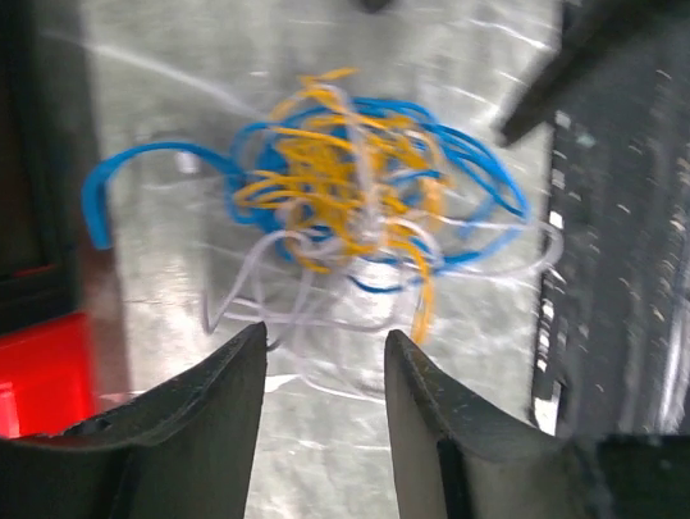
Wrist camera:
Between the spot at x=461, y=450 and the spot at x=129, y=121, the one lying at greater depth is the spot at x=129, y=121.
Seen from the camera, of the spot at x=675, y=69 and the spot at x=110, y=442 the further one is the spot at x=675, y=69.
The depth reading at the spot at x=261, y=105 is 171 mm.
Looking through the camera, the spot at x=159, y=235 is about 176 mm away.
